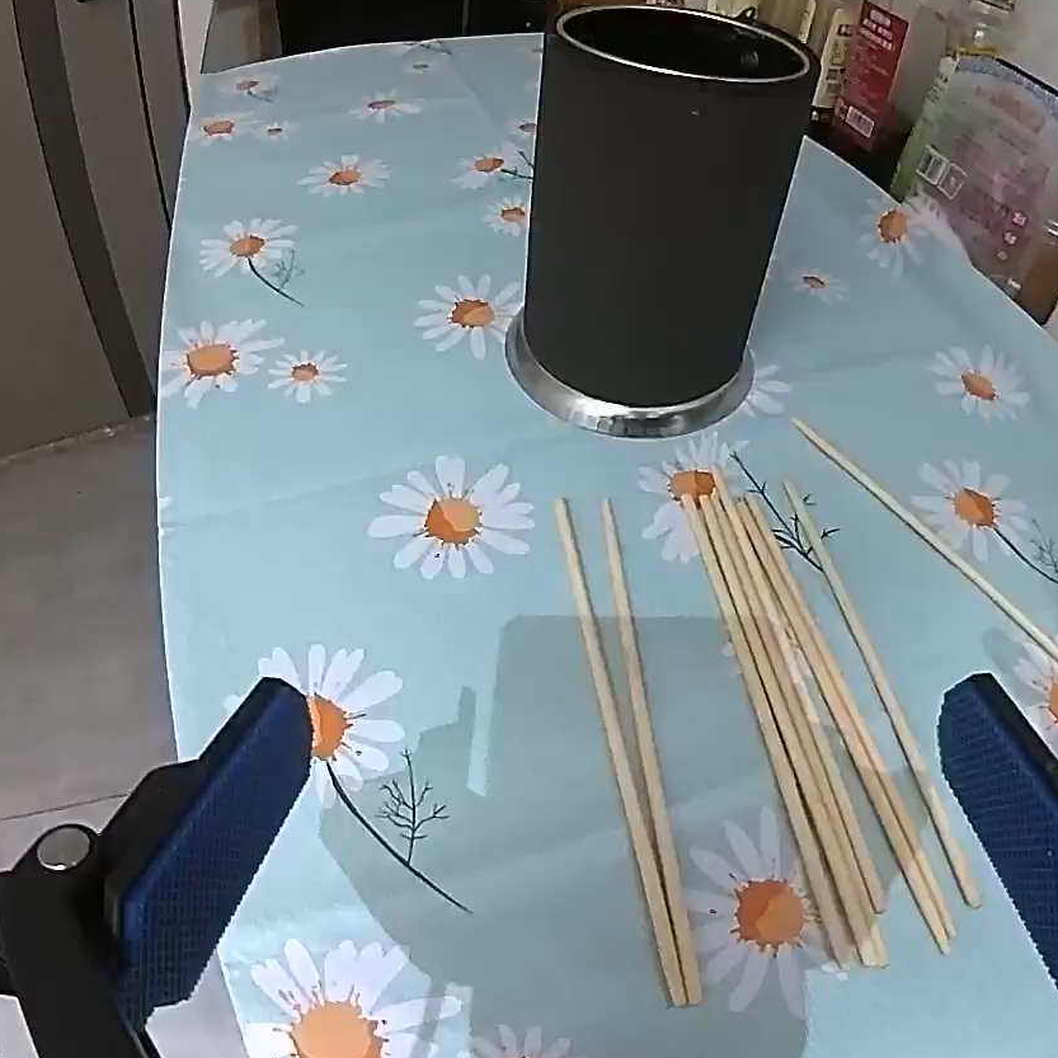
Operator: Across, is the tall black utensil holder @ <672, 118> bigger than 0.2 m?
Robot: No.
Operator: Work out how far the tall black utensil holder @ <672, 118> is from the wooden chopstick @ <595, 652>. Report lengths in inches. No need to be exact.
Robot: Approximately 7 in.
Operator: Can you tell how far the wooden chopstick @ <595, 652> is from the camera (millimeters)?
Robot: Approximately 270 mm.
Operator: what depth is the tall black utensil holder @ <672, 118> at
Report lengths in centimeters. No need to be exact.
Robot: Approximately 25 cm.
